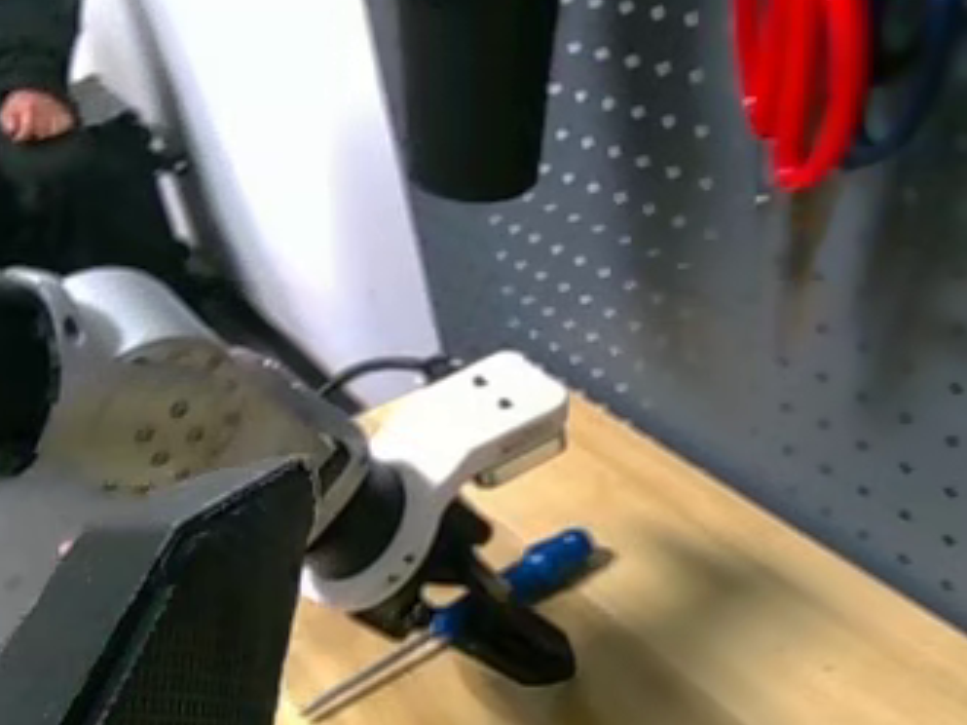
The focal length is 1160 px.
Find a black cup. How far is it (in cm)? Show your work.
Position in the image: (445, 10)
Opposite edges: (401, 49), (552, 34)
Size in pixels = √((552 − 401)² + (49 − 34)²) = 152 px
True size ≈ 6.4 cm
Depth = focal length × true size ÷ size in pixels = 1160 × 6.4 ÷ 152 = 48.8 cm
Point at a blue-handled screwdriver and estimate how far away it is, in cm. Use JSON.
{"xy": [547, 565], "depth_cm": 54.2}
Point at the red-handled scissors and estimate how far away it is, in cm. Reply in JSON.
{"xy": [801, 4], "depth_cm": 34.4}
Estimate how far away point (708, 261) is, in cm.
54.5
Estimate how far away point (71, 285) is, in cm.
32.7
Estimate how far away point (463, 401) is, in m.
0.447
